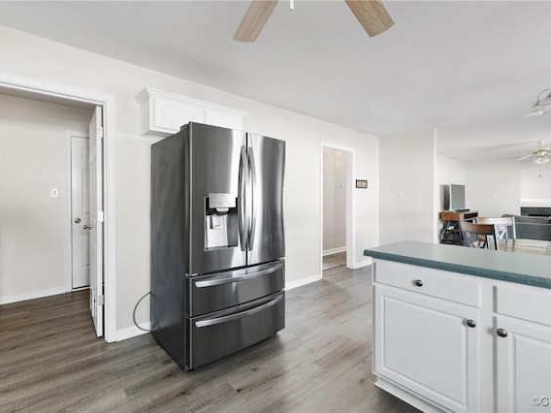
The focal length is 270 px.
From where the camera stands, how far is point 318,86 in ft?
9.70

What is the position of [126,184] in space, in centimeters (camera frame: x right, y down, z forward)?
(-134, -20, 251)

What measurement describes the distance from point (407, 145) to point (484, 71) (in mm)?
2368

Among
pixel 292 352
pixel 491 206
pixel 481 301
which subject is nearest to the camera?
pixel 481 301

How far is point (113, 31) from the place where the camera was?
6.69 feet

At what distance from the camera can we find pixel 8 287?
3341 millimetres

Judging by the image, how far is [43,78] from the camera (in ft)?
7.02

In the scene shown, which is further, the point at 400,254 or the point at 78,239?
the point at 78,239

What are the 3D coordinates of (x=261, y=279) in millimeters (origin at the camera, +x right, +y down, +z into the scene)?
(-113, 607, 2271)

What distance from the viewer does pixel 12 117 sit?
3.32 meters

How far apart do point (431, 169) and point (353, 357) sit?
359 cm

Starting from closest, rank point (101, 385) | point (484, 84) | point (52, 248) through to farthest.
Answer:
1. point (101, 385)
2. point (484, 84)
3. point (52, 248)

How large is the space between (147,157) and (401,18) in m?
2.34

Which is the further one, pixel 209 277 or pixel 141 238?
pixel 141 238

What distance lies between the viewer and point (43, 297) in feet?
11.6

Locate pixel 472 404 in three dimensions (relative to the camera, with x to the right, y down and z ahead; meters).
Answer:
(0.95, 0.95, 1.29)

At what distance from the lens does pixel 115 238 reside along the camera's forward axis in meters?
2.45

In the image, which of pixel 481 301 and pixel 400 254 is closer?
pixel 481 301

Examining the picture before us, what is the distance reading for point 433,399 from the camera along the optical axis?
4.72 feet

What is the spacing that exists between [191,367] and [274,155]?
1.73 metres

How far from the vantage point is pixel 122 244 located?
2.48 m

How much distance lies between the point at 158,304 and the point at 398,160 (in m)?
4.55

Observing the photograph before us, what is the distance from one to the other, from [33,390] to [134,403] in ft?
2.36
